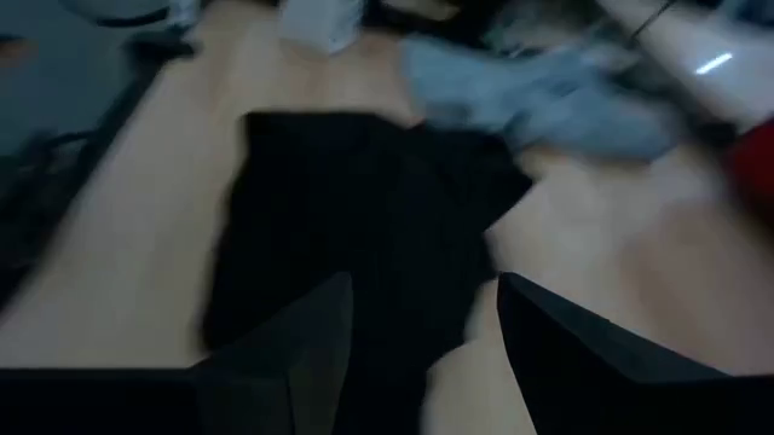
What's the left-right separation from the fingertips to the black garment @ 369,198? Tell me briefly. Answer: It's 2.7 cm left.
In the approach direction, what's the distance between the fingertips and the black garment @ 369,198? Tell me briefly. Answer: Around 21.0 cm forward.
